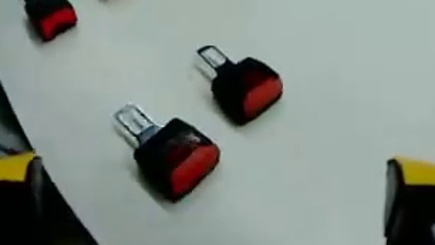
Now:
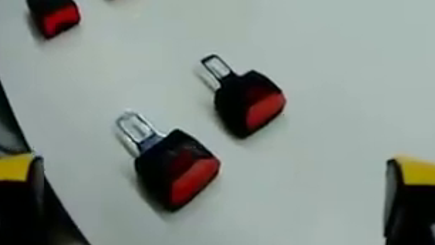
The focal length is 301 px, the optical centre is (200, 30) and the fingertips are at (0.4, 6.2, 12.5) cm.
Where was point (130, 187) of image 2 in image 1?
[131, 179]
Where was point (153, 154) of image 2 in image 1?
[152, 144]
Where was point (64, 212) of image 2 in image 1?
[65, 206]
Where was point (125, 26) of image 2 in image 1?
[121, 25]
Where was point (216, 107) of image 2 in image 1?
[214, 96]
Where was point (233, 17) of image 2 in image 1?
[228, 10]
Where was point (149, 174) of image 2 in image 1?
[150, 165]
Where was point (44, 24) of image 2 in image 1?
[42, 28]
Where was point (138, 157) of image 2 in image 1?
[138, 148]
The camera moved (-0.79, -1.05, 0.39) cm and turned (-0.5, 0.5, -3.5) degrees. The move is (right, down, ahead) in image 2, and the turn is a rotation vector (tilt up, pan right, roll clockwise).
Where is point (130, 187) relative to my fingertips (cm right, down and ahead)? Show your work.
Match in image 1: (131, 179)
Lens distortion: too large to triangulate
Estimated depth ~ 20.2 cm
Right of the camera ~ -5.3 cm
Down from the camera ~ 11.9 cm
Offset = (right, down, depth) - fingertips = (-5.3, 11.9, 20.2) - (0.4, 6.2, 12.5) = (-5.7, 5.7, 7.7) cm
Is that point where the fingertips would close? no
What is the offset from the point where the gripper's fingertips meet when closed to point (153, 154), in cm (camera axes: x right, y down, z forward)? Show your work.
Match in image 1: (152, 144)
Lens distortion: too large to triangulate
Estimated depth ~ 20.1 cm
Right of the camera ~ -3.4 cm
Down from the camera ~ 8.9 cm
Offset = (right, down, depth) - fingertips = (-3.4, 8.9, 20.1) - (0.4, 6.2, 12.5) = (-3.8, 2.7, 7.6) cm
Is that point where the fingertips would close? no
